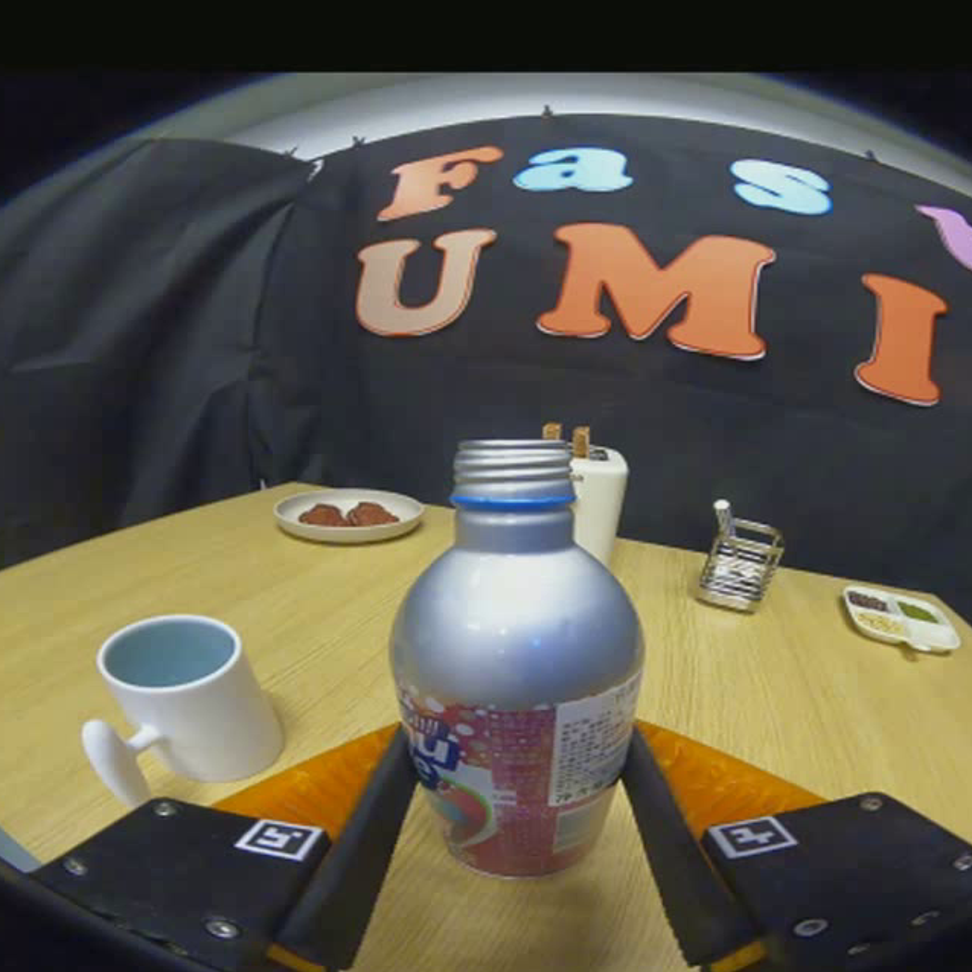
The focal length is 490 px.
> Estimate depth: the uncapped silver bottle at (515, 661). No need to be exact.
103 millimetres.
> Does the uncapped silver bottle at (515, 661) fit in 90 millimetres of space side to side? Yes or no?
Yes.
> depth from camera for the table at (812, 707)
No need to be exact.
324 millimetres.
